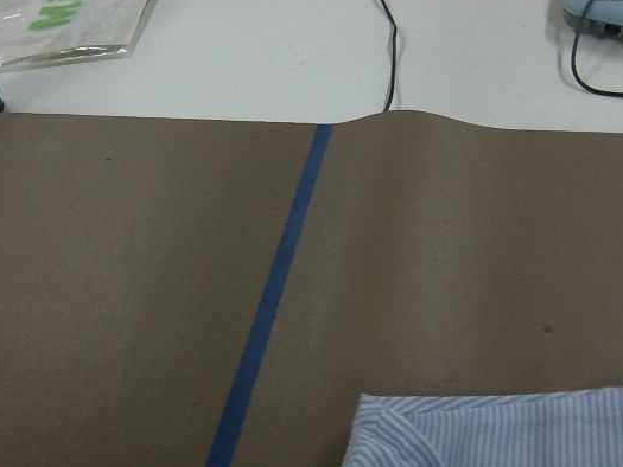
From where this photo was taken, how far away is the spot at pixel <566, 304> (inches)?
9.1
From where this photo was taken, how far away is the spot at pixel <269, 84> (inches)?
20.9
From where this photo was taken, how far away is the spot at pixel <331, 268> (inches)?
10.4
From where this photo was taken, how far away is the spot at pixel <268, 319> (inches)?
10.0
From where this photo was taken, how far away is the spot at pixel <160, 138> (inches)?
13.7
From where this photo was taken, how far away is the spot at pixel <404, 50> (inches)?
20.7
